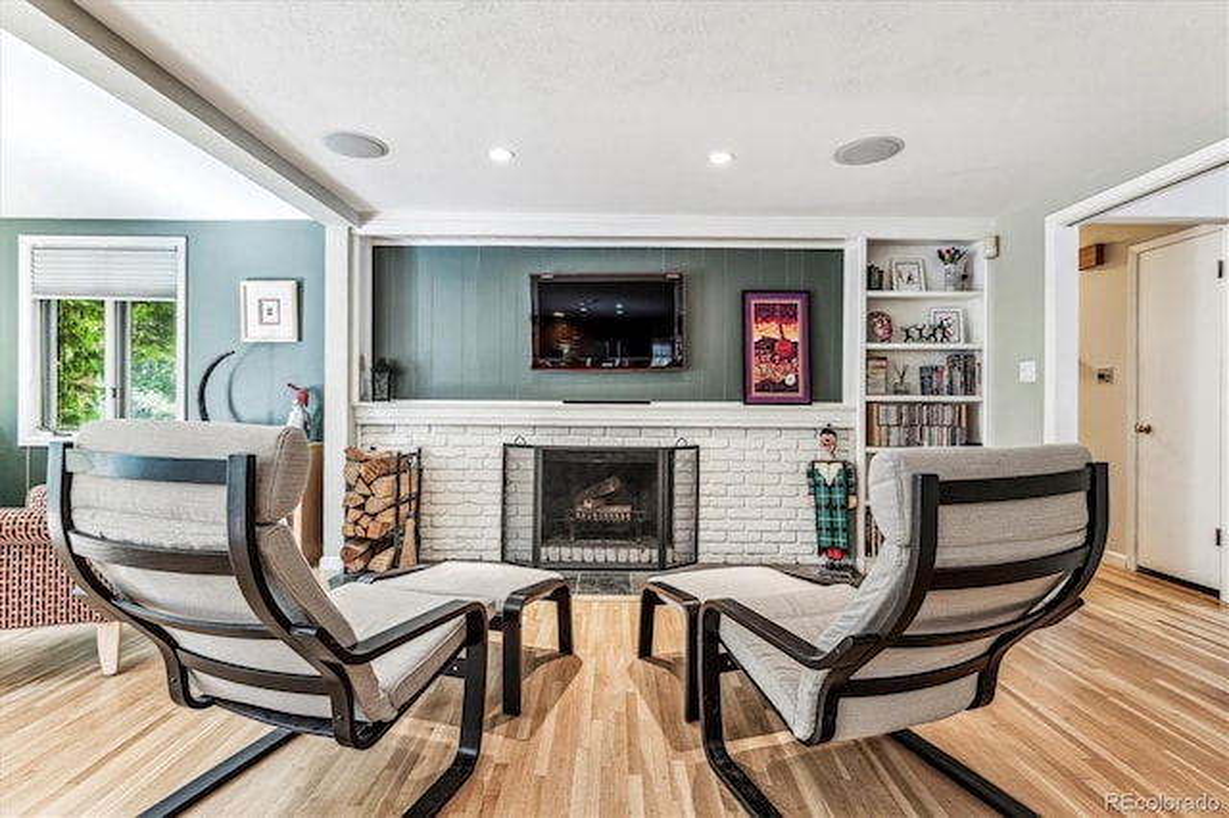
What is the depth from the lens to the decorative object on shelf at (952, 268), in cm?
392.4
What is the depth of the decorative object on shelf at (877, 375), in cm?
390.5
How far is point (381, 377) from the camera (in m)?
3.879
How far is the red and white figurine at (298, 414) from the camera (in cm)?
377.5
